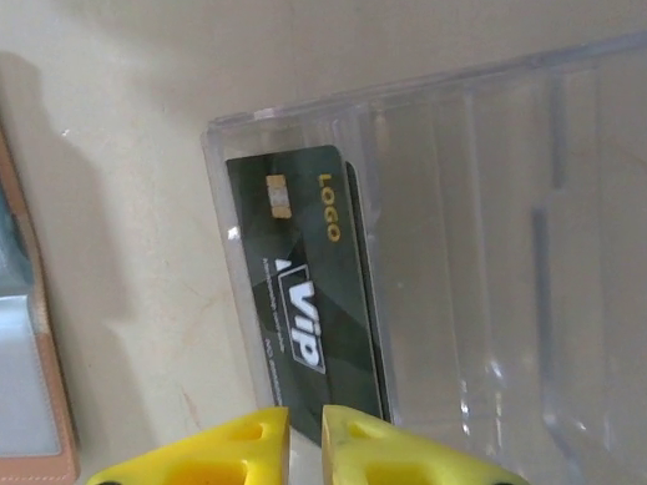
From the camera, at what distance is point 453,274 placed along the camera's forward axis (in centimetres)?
15.2

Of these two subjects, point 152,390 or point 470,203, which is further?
point 152,390

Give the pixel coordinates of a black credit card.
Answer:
[299,294]

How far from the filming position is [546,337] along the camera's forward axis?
0.501 ft

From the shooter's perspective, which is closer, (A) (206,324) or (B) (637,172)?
(B) (637,172)

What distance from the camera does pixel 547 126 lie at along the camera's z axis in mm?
139

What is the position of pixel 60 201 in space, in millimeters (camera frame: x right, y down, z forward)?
(-89, -14, 162)

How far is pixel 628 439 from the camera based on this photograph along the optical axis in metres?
0.16

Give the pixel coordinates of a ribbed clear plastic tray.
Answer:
(476,232)

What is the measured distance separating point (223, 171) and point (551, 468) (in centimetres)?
14.5

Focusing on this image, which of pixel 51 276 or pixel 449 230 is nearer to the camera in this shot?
pixel 449 230

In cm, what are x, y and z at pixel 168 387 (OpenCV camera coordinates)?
(-5.6, 5.2, 17.3)

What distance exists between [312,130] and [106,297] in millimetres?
92

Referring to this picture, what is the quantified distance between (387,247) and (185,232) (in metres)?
0.07

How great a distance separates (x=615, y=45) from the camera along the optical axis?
0.436ft

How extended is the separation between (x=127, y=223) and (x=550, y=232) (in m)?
0.13

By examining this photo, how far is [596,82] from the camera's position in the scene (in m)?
0.14

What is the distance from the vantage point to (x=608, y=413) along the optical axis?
15.6 centimetres

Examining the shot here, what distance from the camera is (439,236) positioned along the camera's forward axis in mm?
149
